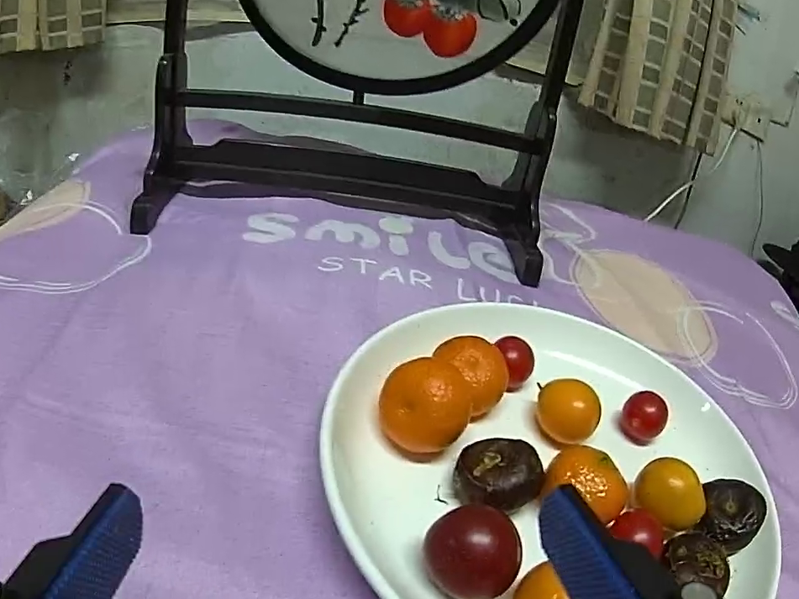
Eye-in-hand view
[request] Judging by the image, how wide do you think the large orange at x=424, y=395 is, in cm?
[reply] It's about 4.4 cm across.
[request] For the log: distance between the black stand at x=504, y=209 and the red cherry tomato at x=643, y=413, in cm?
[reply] 26.1 cm
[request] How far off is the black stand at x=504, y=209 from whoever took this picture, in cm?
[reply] 46.1 cm from the camera.
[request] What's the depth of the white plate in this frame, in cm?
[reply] The camera is 22.5 cm from the white plate.
